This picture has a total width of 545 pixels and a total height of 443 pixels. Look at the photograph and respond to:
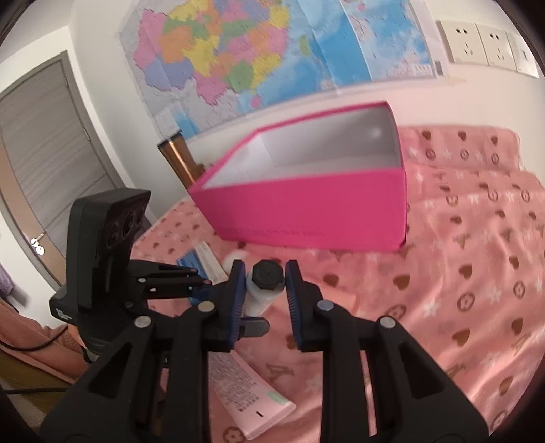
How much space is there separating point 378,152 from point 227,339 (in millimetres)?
411

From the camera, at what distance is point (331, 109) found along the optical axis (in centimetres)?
34.8

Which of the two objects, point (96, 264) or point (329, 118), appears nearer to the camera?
point (96, 264)

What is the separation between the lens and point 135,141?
3.039ft

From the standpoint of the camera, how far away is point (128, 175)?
127.9 cm

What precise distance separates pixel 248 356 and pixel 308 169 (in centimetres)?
36.6

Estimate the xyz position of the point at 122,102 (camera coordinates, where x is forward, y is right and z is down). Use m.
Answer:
(0.764, -0.716, -0.561)

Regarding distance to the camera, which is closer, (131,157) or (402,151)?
(402,151)

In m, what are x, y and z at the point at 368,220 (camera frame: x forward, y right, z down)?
(0.190, 0.104, 0.007)

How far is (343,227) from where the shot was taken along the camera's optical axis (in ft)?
0.70

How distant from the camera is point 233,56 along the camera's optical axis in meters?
0.40

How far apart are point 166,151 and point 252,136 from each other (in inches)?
10.68

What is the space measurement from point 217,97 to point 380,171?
50.4 cm

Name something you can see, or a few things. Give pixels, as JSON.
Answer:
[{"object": "pink blanket", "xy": [477, 272]}]

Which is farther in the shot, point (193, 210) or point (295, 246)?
point (193, 210)

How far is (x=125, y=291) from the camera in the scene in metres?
0.13

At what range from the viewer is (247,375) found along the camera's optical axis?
13.9cm

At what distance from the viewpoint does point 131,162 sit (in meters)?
1.11
